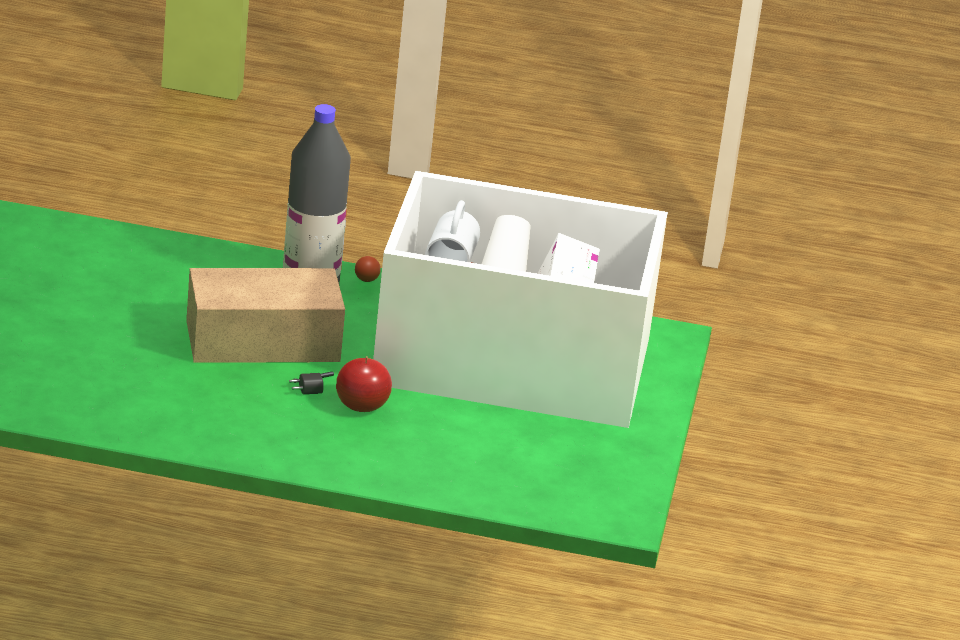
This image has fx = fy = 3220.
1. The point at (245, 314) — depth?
465 cm
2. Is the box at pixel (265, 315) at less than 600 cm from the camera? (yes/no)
yes
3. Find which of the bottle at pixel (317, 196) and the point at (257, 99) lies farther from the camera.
the point at (257, 99)
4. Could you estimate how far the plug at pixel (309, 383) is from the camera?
463 cm
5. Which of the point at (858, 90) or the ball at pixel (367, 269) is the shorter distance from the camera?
the ball at pixel (367, 269)
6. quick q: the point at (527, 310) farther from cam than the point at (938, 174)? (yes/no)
no
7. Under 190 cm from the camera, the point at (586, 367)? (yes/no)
no
